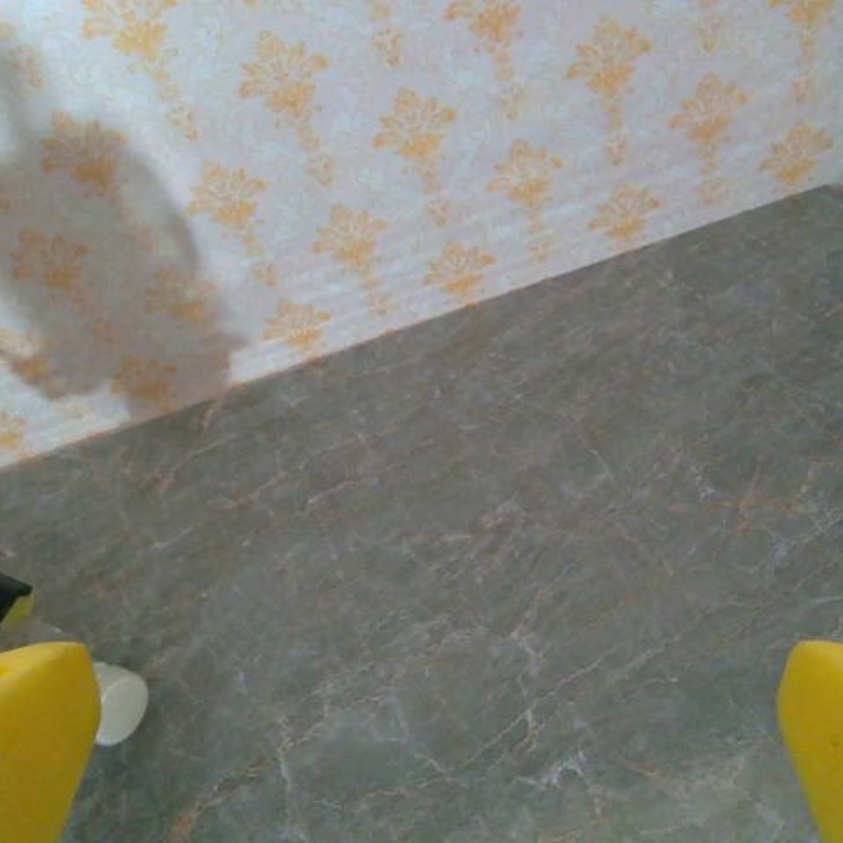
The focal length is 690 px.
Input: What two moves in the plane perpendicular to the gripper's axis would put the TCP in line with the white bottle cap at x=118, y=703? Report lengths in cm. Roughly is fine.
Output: Move 19 centimeters to the left and 26 centimeters down.
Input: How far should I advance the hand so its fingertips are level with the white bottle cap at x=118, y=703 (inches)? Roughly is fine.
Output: Roughly 9 inches ahead of the tips.
